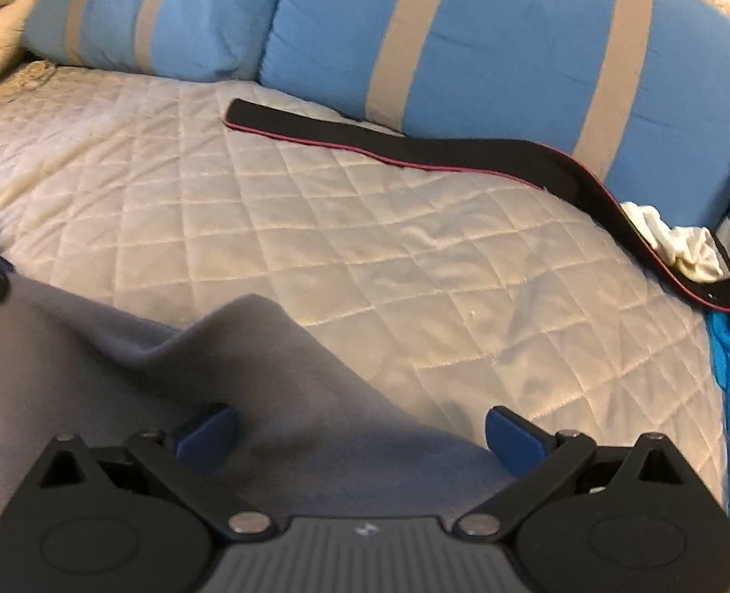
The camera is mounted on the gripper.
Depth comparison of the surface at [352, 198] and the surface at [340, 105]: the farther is the surface at [340, 105].
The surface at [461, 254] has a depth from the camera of twenty-five centimetres.
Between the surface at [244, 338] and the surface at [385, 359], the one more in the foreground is the surface at [244, 338].
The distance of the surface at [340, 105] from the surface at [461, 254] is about twenty-five centimetres.
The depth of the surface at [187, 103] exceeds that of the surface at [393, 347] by seventeen centimetres.
